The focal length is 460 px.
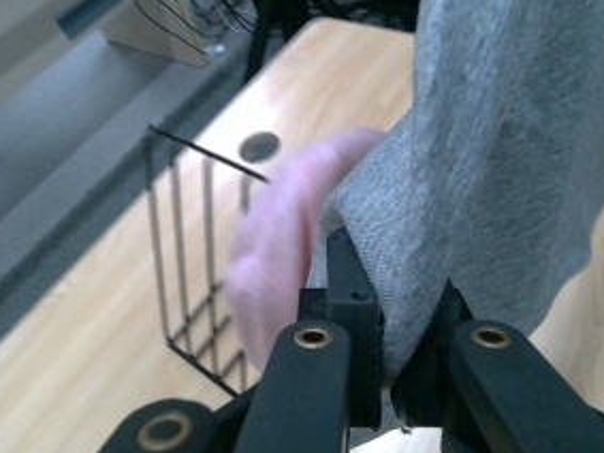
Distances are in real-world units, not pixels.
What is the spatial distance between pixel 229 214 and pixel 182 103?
124.2 cm

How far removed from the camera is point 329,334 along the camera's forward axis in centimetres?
7.2

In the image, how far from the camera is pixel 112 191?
143.9 centimetres

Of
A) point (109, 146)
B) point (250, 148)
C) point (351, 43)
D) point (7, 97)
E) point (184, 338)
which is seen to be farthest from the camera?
point (109, 146)

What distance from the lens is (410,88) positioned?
1.785ft

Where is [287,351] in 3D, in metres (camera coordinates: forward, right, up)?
(0.069, -0.002, -0.019)

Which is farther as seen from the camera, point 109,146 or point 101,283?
point 109,146

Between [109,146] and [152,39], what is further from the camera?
[152,39]

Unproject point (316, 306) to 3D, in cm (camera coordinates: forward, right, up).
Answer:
(9.4, 0.3, -1.6)

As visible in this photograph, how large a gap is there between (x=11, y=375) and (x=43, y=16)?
45.53 inches

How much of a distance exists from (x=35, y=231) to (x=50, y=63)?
48.6cm

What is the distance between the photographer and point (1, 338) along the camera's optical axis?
1214 millimetres

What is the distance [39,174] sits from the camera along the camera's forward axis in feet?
5.132

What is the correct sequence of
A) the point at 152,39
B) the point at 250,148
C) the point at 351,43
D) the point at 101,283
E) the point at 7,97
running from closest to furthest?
1. the point at 101,283
2. the point at 250,148
3. the point at 351,43
4. the point at 7,97
5. the point at 152,39

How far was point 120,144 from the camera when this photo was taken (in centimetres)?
156.1

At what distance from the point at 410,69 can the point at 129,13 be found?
1488 mm

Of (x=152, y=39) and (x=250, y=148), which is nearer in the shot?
(x=250, y=148)

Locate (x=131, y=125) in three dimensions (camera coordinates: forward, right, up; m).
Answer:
(1.610, -0.578, 0.344)

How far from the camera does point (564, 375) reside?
1.061 feet

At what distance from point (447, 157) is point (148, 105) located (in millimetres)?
1720

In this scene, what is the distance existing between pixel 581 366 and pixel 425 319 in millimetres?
316

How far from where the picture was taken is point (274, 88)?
1.969 feet

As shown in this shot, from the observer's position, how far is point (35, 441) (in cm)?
39.4
